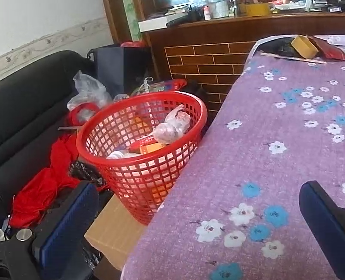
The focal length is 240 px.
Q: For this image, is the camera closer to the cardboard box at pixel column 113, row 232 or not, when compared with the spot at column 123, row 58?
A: Yes
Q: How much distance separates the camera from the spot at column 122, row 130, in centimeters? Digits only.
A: 44.0
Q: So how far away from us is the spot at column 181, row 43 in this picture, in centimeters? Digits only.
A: 116.7
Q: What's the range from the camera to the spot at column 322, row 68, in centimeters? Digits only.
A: 46.1
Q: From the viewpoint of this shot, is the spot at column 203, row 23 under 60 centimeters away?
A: No
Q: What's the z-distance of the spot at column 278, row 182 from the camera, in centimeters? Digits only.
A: 23.7
